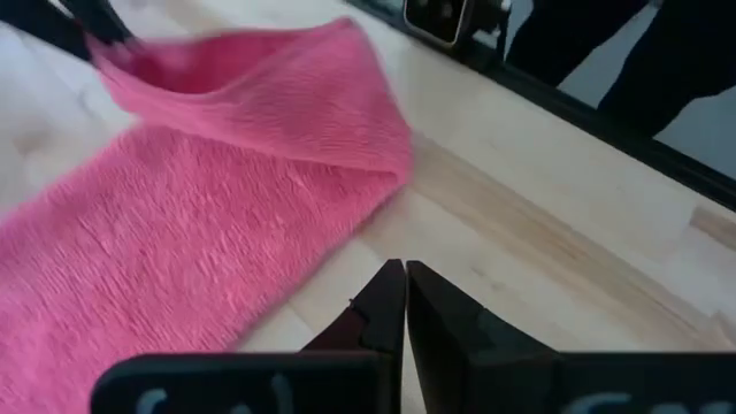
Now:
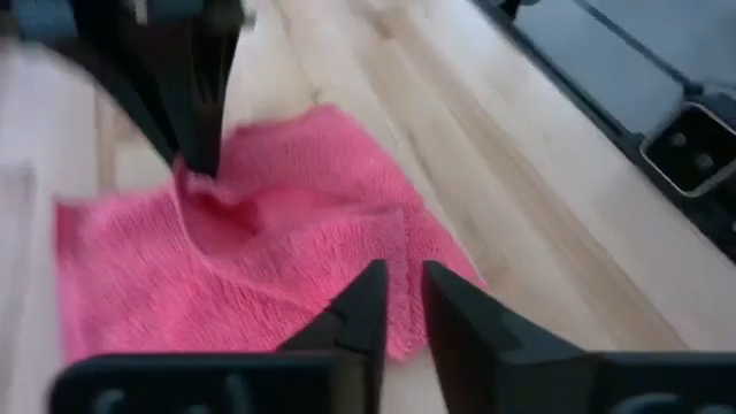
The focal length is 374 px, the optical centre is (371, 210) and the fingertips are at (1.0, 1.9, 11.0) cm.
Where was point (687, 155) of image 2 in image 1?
[436, 9]
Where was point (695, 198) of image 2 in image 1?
[454, 45]
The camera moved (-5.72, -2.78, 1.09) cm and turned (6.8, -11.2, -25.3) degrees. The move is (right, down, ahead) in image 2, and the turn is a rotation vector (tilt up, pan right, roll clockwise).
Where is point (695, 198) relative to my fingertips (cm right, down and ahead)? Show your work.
Match in image 1: (454, 45)
Lens distortion: small
Without the rotation = (454, 45) rotated by (-6.8, 11.2, 25.3) degrees = (586, 152)
Parallax in x = 586 - 695 = -109 px
Pixels from centre = 586 - 371 = 215 px
Depth = (focal length * move right - pixels from centre * move ahead) / parallax = (374 * (-5.72) - 215 * 1.09) / (-109) = (-2139.28 - 234.35) / (-109) = -2373.63 / (-109) = 21.8 cm
Right of the camera ~ 19.2 cm
Down from the camera ~ -0.7 cm
Offset = (right, down, depth) - fingertips = (19.2, -0.7, 21.8) - (1.0, 1.9, 11.0) = (18.2, -2.6, 10.8) cm
Between the fingers? no
